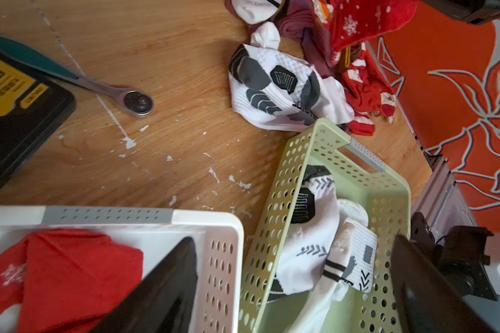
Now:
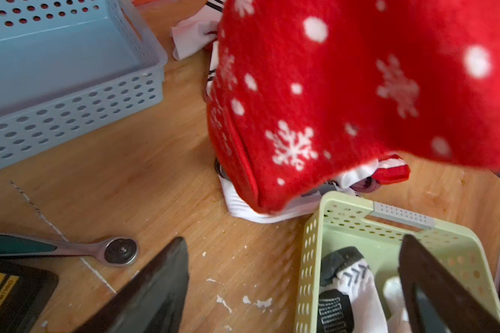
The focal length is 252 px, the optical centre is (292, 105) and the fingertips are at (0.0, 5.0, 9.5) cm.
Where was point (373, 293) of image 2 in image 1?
[334, 198]
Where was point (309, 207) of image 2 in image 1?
[298, 127]
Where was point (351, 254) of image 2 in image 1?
[323, 169]
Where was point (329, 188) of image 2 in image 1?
[313, 121]
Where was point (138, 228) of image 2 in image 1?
[151, 91]
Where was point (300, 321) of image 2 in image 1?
[274, 202]
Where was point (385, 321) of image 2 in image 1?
[338, 216]
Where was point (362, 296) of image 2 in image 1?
[324, 198]
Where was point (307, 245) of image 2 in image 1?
[290, 154]
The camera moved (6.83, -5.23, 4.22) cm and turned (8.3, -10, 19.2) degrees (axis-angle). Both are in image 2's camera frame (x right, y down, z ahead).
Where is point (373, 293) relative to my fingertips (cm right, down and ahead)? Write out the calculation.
Match in image 1: (334, 198)
Lens distortion: small
Without the rotation = (334, 198) rotated by (-8.3, 10, -19.2) degrees = (424, 219)
Parallax in y = 219 - 293 = -74 px
Pixels from centre = 219 - 105 = 114 px
Depth = (focal length * move down - pixels from centre * move ahead) / parallax = (252 * (-5.23) - 114 * 4.22) / (-74) = (-1317.96 - 481.08) / (-74) = -1799.04 / (-74) = 24.3 cm
Right of the camera: about 7.9 cm
Down from the camera: about 17.0 cm
Offset = (right, down, depth) - fingertips = (7.9, 17.0, 24.3) - (0.0, 5.0, 9.5) = (7.9, 12.0, 14.8) cm
If I closed now, would that point be between the fingertips? no
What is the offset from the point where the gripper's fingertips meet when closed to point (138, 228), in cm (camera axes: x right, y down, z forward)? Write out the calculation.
Match in image 1: (151, 91)
Lens distortion: small
Without the rotation = (151, 91) rotated by (-8.3, 10, -19.2) degrees = (211, 164)
Parallax in x = 211 - 138 = 73 px
Pixels from centre = 211 - 292 = -81 px
Depth = (focal length * move right - pixels from centre * move ahead) / parallax = (252 * 6.83 - (-81) * 4.22) / 73 = (1721.16 - (-341.82)) / 73 = 2062.98 / 73 = 28.3 cm
Right of the camera: about -17.3 cm
Down from the camera: about 12.9 cm
Offset = (right, down, depth) - fingertips = (-17.3, 12.9, 28.3) - (0.0, 5.0, 9.5) = (-17.3, 7.9, 18.8) cm
If I closed now, would that point be between the fingertips? no
